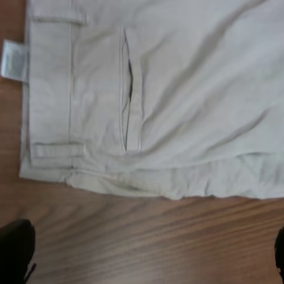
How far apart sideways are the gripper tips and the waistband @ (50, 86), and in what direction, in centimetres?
left: 10.5 cm
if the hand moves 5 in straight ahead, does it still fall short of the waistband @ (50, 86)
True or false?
true
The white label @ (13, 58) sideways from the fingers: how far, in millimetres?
left: 147 mm
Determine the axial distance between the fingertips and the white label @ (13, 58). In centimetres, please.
around 20.2 cm
